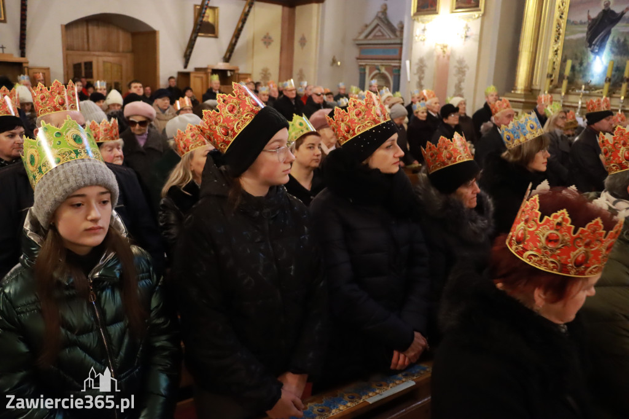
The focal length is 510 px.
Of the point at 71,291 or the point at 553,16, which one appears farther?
the point at 553,16

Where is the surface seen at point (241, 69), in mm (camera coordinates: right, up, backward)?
(-2546, 4847, -17719)

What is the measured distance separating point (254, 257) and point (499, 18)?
43.4 feet

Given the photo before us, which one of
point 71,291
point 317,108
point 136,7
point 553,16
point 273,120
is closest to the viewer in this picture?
point 71,291

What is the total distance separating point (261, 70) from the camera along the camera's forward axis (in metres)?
18.1

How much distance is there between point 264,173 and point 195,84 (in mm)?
14939

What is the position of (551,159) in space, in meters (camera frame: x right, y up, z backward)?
(2.37, 0.50, -5.11)

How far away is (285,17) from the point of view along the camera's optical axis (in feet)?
59.1

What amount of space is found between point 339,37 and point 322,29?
41.3 inches

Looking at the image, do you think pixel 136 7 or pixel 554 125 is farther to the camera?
pixel 136 7

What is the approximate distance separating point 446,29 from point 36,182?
1431 centimetres

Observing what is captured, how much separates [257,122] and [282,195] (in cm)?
33

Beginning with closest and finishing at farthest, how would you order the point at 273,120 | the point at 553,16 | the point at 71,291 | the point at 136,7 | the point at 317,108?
the point at 71,291
the point at 273,120
the point at 317,108
the point at 553,16
the point at 136,7

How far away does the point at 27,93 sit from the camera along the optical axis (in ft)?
27.6

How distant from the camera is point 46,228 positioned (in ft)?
6.05

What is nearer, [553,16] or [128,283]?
[128,283]

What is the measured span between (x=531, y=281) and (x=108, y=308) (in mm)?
1441

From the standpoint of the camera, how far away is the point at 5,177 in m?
2.80

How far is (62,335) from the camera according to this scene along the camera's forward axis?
69.1 inches

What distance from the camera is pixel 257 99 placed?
2.33 metres

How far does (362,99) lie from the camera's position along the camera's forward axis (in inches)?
119

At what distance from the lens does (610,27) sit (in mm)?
11859

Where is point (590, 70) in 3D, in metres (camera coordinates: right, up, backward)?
(6.67, 3.36, -12.34)
